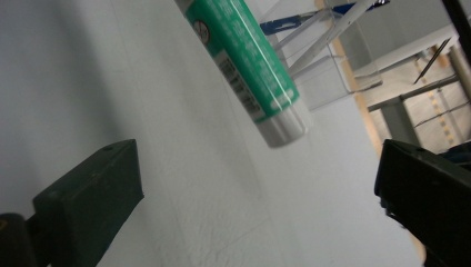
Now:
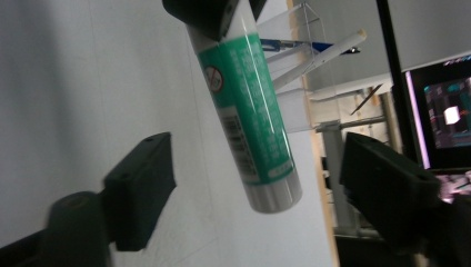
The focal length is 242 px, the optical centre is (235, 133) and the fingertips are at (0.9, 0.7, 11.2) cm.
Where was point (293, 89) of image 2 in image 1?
[321, 58]
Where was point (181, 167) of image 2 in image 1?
[223, 153]
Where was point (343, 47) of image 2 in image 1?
[368, 1]
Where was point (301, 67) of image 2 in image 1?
[326, 35]
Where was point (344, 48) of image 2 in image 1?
[370, 2]
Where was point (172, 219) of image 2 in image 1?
[222, 201]
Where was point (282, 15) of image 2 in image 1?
out of view
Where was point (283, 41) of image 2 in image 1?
[303, 15]
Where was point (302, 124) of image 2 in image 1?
[339, 91]
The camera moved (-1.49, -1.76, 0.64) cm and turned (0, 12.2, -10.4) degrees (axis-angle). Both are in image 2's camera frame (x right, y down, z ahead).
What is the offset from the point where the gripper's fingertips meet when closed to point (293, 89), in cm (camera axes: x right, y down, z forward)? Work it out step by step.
Same point in image 1: (321, 58)
Lens distortion: small
With the camera's turn undone = (321, 58) rotated by (0, -12.2, 10.4) degrees = (278, 73)
Disparity in y = 73 − 89 = -16 px
Pixels from centre = 73 − 133 = -60 px
Depth = (focal length × move down − pixels from centre × move ahead) / disparity = (242 × (-1.76) − (-60) × 0.64) / (-16) = (-425.92 − (-38.4)) / (-16) = -387.52 / (-16) = 24.2 cm
Right of the camera = (x − centre x) × depth / focal length = (293 − 235) × 24.2 / 242 = 5.8 cm
Down from the camera = (y − centre y) × depth / focal length = (89 − 133) × 24.2 / 242 = -4.4 cm
Offset = (right, down, depth) − fingertips = (5.8, -4.4, 24.2) − (0.9, 0.7, 11.2) = (4.9, -5.1, 13.0) cm
Between the fingers? no
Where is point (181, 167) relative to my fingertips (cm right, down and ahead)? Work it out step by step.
Same point in image 1: (223, 153)
Lens distortion: small
With the camera's turn undone = (223, 153) rotated by (0, -12.2, 10.4) degrees = (167, 146)
Disparity in y = 146 − 167 = -21 px
Pixels from centre = 146 − 133 = 13 px
Depth = (focal length × move down − pixels from centre × move ahead) / disparity = (242 × (-1.76) − 13 × 0.64) / (-21) = (-425.92 − 8.32) / (-21) = -434.24 / (-21) = 20.7 cm
Right of the camera = (x − centre x) × depth / focal length = (181 − 235) × 20.7 / 242 = -4.6 cm
Down from the camera = (y − centre y) × depth / focal length = (167 − 133) × 20.7 / 242 = 2.9 cm
Offset = (right, down, depth) − fingertips = (-4.6, 2.9, 20.7) − (0.9, 0.7, 11.2) = (-5.5, 2.2, 9.5) cm
Between the fingers? no
